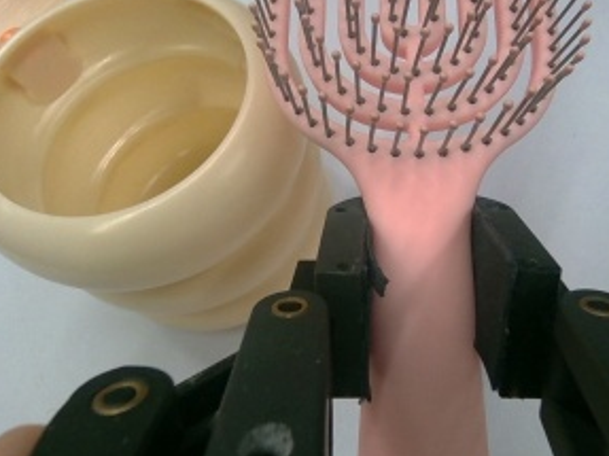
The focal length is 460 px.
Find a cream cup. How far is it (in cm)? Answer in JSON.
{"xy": [143, 183], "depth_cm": 18.9}
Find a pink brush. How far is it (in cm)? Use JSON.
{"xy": [389, 109], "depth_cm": 8.8}
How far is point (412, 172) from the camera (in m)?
0.090
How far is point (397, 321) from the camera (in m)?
0.095
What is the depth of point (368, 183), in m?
0.092
